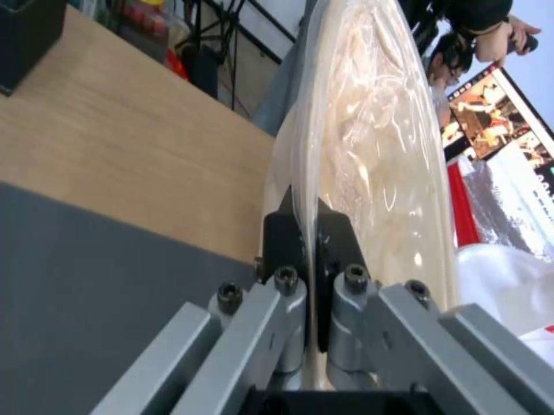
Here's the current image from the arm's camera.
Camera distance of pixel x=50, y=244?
Approx. 29.2 cm
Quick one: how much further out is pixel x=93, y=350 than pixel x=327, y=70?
Approx. 15.2 cm
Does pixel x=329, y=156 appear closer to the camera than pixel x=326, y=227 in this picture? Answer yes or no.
No
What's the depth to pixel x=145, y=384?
Approx. 6.4 cm
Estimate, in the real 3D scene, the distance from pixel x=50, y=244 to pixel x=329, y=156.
Approx. 29.9 cm
